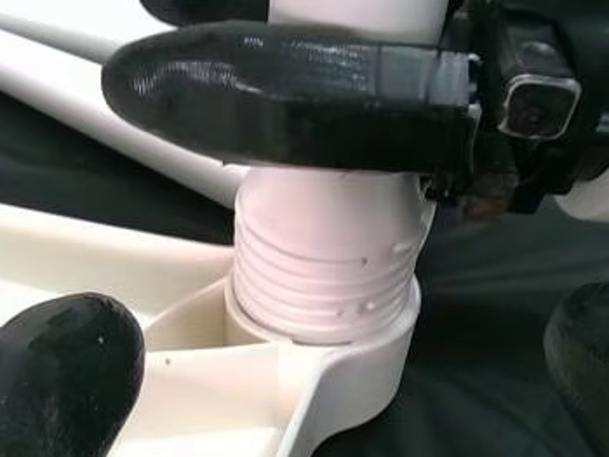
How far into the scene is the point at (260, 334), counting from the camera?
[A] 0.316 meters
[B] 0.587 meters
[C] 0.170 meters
[C]
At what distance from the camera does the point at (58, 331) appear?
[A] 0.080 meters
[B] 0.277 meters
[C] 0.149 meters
[A]
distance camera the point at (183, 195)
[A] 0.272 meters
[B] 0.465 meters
[A]
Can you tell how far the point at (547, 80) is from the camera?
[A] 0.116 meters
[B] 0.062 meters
[A]
